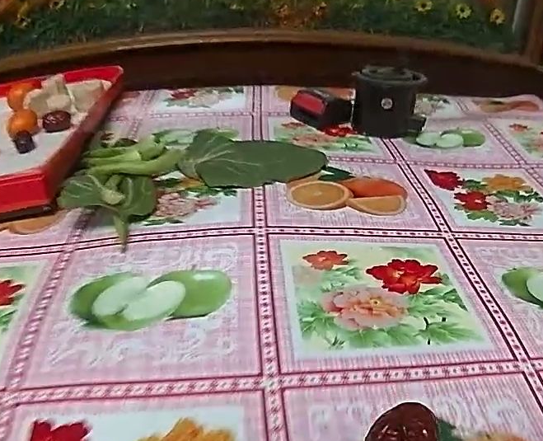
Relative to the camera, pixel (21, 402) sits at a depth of 170 mm.
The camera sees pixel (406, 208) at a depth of 301 mm.
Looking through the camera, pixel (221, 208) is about 296 mm away.
